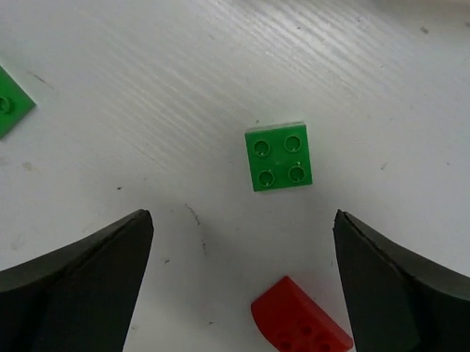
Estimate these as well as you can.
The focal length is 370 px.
I need to know whether the red lego at (291, 321) is less than 0.2 m from the hand's fingertips. Return a boolean.
Answer:
True
What's the along-axis gap between the gripper tips and the green lego at (277, 148)?
Answer:
0.049 m more.
Which way should the end effector shift to line up with the green lego at (277, 148), left or right?
Answer:
For the green lego at (277, 148), it's right.
